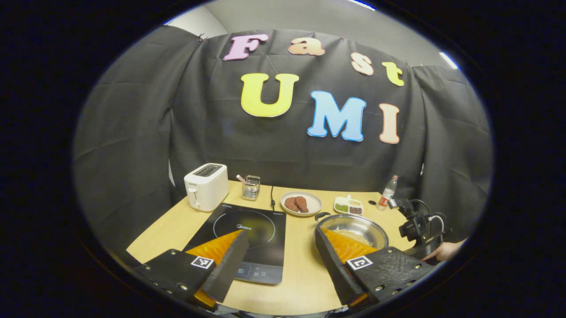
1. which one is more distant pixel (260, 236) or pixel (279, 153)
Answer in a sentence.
Pixel (279, 153) is farther.
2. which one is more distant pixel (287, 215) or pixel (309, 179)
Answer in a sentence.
Pixel (309, 179) is farther.
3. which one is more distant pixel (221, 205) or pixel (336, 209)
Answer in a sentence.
Pixel (336, 209) is farther.
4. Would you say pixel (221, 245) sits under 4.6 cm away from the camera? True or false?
False
